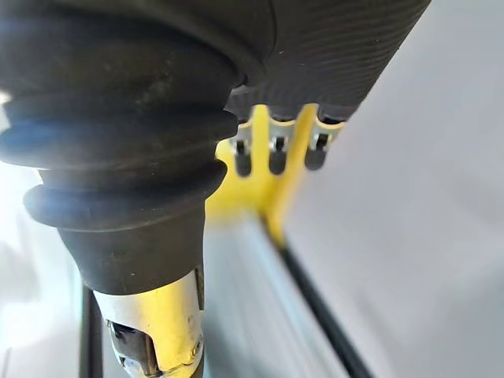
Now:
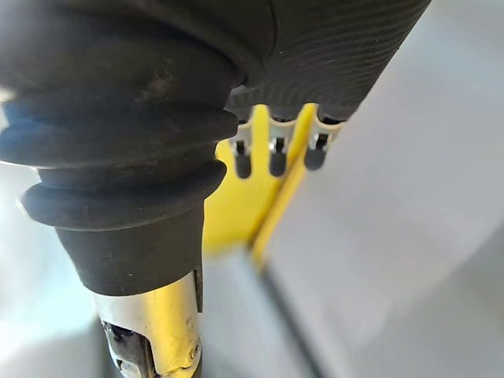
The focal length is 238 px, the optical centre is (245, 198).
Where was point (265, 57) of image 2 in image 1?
on the gripper
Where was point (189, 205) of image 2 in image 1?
on the gripper
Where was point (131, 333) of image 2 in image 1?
on the gripper
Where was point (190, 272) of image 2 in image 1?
on the gripper
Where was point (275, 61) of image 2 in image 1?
on the gripper
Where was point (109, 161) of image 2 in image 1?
on the gripper
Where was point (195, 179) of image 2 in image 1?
on the gripper
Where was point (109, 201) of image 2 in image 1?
on the gripper
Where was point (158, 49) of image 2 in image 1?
on the gripper
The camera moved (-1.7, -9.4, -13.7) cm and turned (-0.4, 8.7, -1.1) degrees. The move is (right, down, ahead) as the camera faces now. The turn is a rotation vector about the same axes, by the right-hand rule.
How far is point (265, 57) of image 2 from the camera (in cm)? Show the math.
Match in image 1: it moves with the camera, so can't triangulate
Depth by eye ~ 6.2 cm
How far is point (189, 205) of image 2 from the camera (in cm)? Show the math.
Match in image 1: it moves with the camera, so can't triangulate
Depth by eye ~ 6.6 cm
